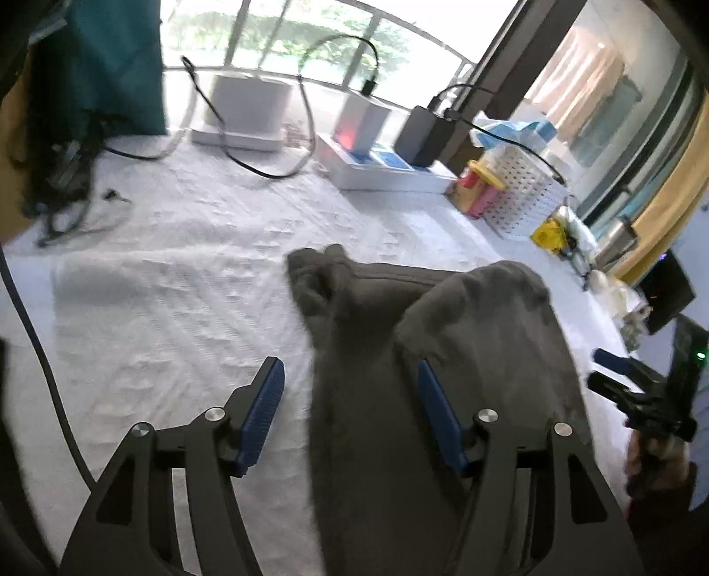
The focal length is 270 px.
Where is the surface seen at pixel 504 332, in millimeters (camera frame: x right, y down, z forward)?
(116, 32, 182)

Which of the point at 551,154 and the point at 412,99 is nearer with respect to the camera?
the point at 551,154

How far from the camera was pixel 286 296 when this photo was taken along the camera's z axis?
0.146m

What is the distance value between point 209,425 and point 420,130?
0.297 meters

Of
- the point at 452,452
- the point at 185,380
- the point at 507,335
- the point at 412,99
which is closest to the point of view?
the point at 452,452

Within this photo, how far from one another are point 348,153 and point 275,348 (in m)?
0.189

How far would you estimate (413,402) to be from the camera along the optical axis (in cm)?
12.2

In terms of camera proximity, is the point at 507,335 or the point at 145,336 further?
the point at 507,335

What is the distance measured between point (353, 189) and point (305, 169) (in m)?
0.048

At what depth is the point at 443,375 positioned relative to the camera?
98 mm

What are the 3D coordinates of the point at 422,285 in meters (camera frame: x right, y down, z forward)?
(0.043, -0.003, 0.161)

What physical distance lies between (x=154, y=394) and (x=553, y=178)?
0.422 metres

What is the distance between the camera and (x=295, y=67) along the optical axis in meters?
1.216

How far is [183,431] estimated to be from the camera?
0.067 metres

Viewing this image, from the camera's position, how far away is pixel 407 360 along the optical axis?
5.17 inches

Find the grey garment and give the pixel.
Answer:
[443, 354]

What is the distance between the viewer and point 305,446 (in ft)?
0.340

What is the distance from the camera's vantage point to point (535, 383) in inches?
6.65
